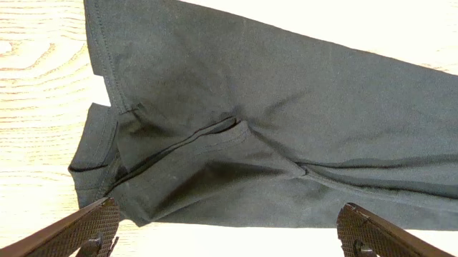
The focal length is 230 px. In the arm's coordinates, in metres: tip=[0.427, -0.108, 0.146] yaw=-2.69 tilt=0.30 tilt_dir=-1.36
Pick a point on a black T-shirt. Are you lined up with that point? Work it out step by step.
Black T-shirt: pixel (268, 125)
Spot straight below the gripper: (218, 136)
Offset right in the image ≈ 0.053 m
Offset up in the image ≈ 0.012 m
Image right, in the arm's axes = (cos(yaw), sin(yaw)) = (cos(-2.69), sin(-2.69)) = (-0.900, -0.436)
Image up, in the arm's axes = (-sin(yaw), cos(yaw)) = (0.436, -0.900)
Move = offset right × image right + offset up × image up = 0.053 × (-0.900, -0.436) + 0.012 × (0.436, -0.900) = (-0.042, -0.034) m
Target = tip + move = (0.427, -0.108) + (-0.042, -0.034) = (0.385, -0.142) m
Distance to move = √((-0.042)² + (-0.034)²) = 0.054 m
Lined up (within 0.02 m)? 0.054 ≥ 0.02, so no
